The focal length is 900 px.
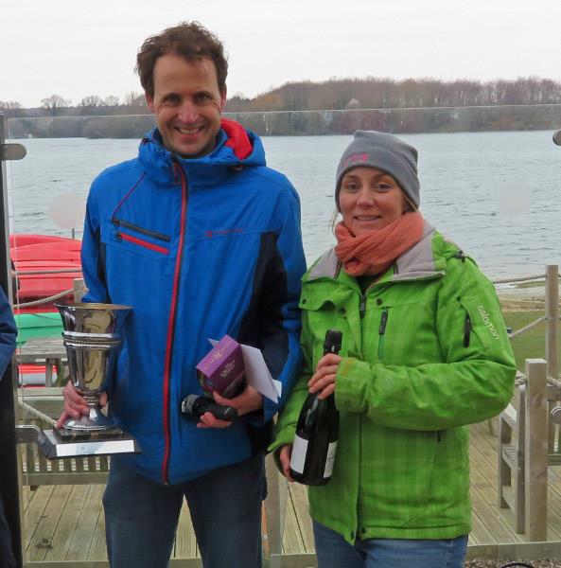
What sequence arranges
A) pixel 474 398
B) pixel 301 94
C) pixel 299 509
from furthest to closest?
1. pixel 299 509
2. pixel 301 94
3. pixel 474 398

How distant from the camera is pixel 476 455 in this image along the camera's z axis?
554 cm

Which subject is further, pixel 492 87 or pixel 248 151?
pixel 492 87

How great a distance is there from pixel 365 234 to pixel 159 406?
664 mm

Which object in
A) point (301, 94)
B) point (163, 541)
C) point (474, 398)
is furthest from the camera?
point (301, 94)

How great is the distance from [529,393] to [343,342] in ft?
7.17

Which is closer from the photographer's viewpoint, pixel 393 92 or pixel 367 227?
pixel 367 227

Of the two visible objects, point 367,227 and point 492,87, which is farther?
point 492,87

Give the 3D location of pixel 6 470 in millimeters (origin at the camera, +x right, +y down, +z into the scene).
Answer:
(-922, 628, 3035)

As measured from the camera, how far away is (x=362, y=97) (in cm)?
371

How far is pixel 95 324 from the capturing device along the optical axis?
2.25 meters

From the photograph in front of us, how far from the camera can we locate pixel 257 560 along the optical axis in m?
2.37

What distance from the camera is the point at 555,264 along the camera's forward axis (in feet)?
14.0

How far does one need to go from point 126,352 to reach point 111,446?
0.24 meters

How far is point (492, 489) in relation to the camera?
5.02 metres

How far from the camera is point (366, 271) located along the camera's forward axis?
2.15 meters

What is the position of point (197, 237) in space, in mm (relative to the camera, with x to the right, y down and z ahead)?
(-205, -115, 2225)

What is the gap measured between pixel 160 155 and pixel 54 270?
6.64ft

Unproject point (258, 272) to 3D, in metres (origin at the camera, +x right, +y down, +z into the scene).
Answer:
(-0.05, -0.03, 2.23)

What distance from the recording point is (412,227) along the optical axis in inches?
84.8

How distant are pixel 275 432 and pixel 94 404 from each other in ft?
1.55

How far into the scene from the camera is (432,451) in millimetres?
2102

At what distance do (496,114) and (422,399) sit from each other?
2128 mm
